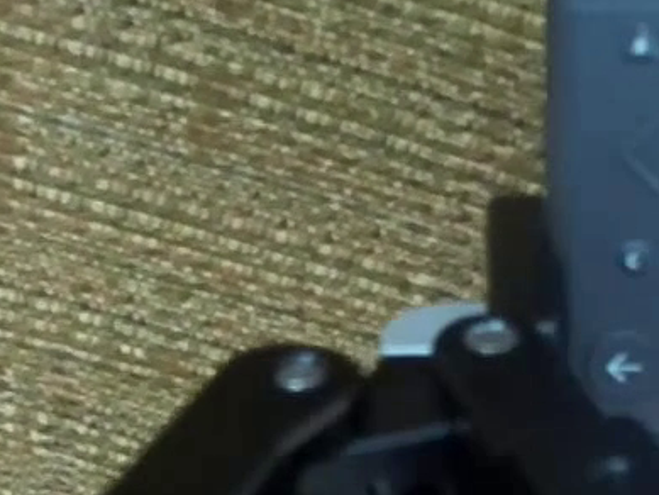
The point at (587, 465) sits 10 cm from the camera.
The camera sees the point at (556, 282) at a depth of 14 cm.
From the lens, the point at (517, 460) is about 10 cm away.
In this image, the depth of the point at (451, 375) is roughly 12 cm.
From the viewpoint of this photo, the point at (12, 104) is 20 cm away.
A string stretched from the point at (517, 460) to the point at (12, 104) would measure 12 cm.
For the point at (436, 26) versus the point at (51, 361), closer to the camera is the point at (436, 26).
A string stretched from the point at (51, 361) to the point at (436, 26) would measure 9 cm.
